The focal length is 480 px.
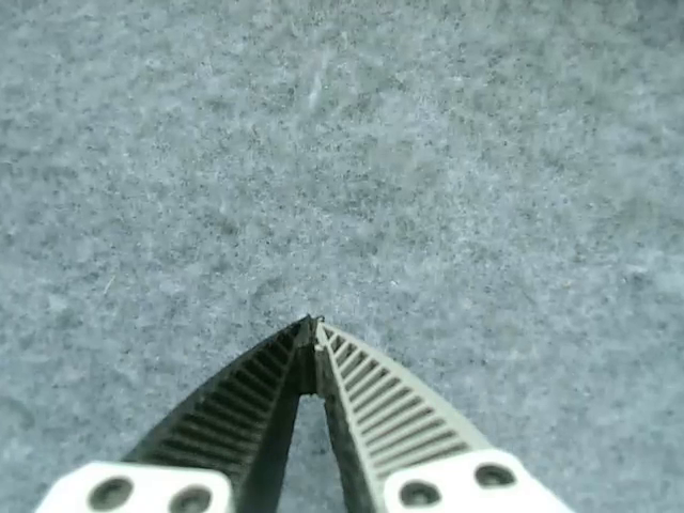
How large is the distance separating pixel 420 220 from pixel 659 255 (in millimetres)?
68

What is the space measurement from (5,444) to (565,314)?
0.536ft

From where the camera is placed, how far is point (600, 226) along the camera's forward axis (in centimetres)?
13.9

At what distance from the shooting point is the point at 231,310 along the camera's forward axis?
0.459 feet

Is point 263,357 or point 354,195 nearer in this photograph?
point 263,357

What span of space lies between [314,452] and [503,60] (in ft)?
0.42

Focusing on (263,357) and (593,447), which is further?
(593,447)

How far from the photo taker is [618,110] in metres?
0.14

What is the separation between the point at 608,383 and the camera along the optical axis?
13.4 centimetres

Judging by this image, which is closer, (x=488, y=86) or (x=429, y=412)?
(x=429, y=412)

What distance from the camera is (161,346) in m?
0.14

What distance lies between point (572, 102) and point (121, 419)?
160 millimetres

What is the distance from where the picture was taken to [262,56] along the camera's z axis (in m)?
0.15

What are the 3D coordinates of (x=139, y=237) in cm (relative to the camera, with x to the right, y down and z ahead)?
(-6.0, -0.6, 14.3)

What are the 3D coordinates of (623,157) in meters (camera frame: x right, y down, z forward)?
(0.082, -0.029, 0.141)

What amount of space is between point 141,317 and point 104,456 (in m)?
0.04

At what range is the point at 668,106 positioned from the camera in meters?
0.14

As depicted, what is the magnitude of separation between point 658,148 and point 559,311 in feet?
0.19

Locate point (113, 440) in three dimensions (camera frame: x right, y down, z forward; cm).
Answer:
(-6.4, 5.2, 13.7)

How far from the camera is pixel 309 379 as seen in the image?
11.9cm

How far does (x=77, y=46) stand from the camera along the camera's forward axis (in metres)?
0.15
